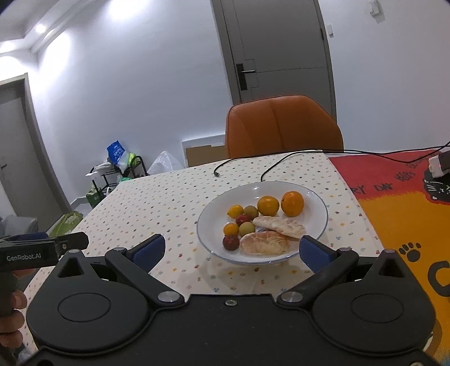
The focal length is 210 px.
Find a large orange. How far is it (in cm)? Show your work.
Position in the image: (292, 202)
Endpoints: (281, 204), (304, 204)
Apparent size = 304 − 281 = 23 px
True size ≈ 3.9 cm
Depth = focal length × true size ÷ apparent size = 210 × 3.9 ÷ 23 = 35.6 cm
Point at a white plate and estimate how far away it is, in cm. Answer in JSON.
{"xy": [313, 218], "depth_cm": 31.3}
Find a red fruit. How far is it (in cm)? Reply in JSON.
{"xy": [241, 219], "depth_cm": 34.4}
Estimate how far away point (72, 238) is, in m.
0.160
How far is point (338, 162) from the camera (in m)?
0.512
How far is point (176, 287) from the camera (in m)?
0.266
